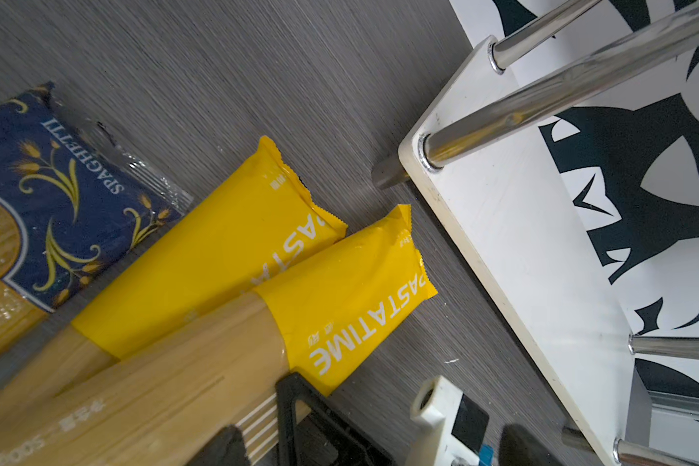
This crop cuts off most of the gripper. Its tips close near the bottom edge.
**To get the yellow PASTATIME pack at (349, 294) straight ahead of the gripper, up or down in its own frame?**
Down.

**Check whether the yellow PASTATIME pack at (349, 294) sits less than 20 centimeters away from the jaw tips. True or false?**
True.

